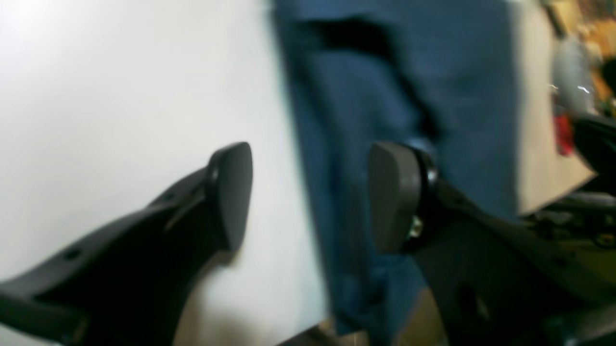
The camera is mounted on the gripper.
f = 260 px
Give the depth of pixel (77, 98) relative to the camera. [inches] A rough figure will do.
around 3 inches
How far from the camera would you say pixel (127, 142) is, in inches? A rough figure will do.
around 4 inches
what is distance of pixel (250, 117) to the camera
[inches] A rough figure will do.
around 5 inches
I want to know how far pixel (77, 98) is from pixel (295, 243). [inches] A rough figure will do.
around 4 inches
